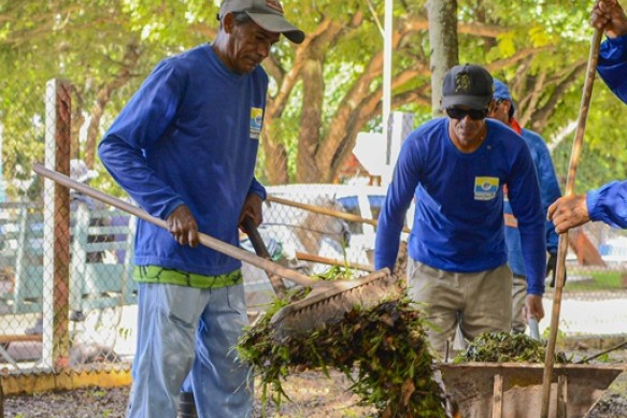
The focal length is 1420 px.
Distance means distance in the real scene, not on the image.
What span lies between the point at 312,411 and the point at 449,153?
365 cm

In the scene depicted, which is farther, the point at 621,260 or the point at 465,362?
the point at 621,260

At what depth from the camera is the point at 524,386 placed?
5.66 metres

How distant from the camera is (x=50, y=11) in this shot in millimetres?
26590

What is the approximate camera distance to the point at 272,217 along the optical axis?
15312 mm

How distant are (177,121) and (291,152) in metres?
32.0

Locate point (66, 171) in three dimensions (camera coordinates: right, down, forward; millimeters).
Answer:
(-1791, -267, 10600)

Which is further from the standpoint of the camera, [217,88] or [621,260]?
[621,260]

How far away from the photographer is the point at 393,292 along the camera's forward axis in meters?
5.45

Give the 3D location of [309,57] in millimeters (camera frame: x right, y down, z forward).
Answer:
(-61, -2645, 25215)

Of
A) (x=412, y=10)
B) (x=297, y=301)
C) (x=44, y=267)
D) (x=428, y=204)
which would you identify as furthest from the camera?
(x=412, y=10)

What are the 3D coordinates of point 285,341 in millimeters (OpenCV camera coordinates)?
(-104, 495, 5330)

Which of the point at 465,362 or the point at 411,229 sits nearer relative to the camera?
the point at 465,362

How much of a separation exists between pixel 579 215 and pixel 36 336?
775cm

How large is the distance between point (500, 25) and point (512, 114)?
1613 centimetres

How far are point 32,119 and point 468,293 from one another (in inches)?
1172

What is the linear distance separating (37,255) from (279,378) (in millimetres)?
6401

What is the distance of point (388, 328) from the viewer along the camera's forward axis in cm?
536

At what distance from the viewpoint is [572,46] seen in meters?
23.8

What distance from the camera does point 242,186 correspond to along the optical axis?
5.92 meters

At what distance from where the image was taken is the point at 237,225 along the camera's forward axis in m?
5.89

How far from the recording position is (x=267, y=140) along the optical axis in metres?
26.6

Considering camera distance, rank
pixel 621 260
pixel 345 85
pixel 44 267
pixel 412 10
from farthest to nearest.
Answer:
1. pixel 345 85
2. pixel 412 10
3. pixel 621 260
4. pixel 44 267
